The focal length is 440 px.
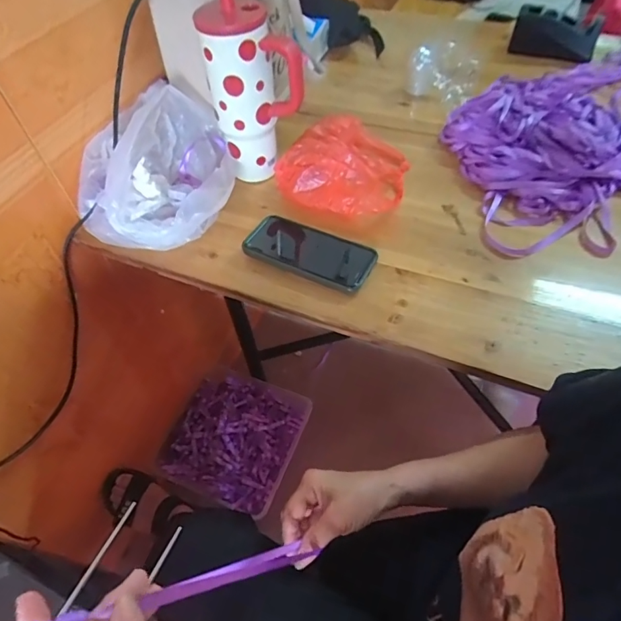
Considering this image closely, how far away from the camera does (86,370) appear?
0.785 metres

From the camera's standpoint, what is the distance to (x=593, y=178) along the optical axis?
23.43 inches

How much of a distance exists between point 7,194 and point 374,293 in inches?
18.15

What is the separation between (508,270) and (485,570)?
13.77 inches

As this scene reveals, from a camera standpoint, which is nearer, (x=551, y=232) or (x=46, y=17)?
(x=551, y=232)

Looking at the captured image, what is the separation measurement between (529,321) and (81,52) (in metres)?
0.730

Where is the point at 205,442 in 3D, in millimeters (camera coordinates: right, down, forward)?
(-247, 312, 1043)

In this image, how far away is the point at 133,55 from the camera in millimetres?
655

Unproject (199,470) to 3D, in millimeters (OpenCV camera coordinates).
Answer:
(-253, 365, 1008)

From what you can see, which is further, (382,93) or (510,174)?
(382,93)

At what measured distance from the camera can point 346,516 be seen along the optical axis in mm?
446

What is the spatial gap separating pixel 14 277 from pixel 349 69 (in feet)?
2.267

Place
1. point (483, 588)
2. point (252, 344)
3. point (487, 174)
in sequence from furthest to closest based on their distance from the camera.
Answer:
point (252, 344) > point (487, 174) > point (483, 588)

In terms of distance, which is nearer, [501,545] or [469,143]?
[501,545]

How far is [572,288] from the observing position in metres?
0.517

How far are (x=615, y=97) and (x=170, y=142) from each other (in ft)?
2.378

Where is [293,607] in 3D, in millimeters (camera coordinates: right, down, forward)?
(-18, 310, 461)

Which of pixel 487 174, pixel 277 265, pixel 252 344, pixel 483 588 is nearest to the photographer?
pixel 483 588

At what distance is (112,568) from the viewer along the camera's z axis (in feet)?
3.269

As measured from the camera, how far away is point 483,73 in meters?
0.802

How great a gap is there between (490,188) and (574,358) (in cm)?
26.3

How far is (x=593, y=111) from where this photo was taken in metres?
0.660

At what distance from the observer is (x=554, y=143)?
1.930 ft
